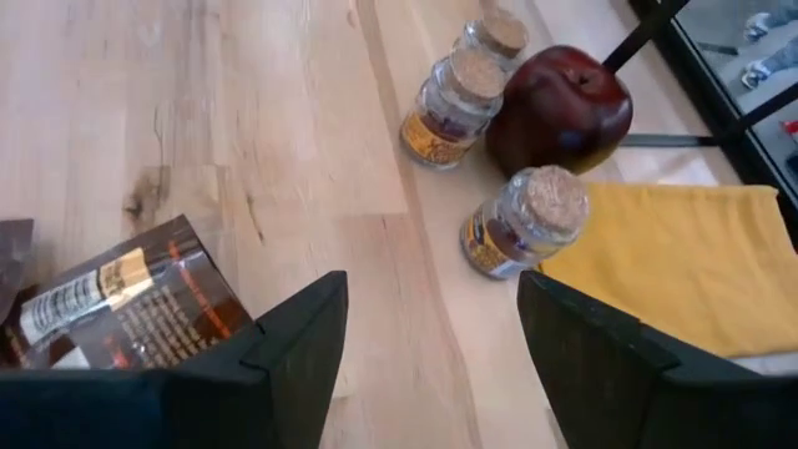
Which vertical direction in the frame gets the small jar @ [525, 225] over to the corked jar @ [494, 33]?
A. up
B. down
=> A.
What's the horizontal direction, as seen in this image, that the corked jar @ [494, 33] should be moved to line up with the gripper?
A. right
B. left
=> B.
If someone slid the corked jar @ [494, 33] over to the apple, would it travel up or down in the frame?
A. down
B. up
=> A.
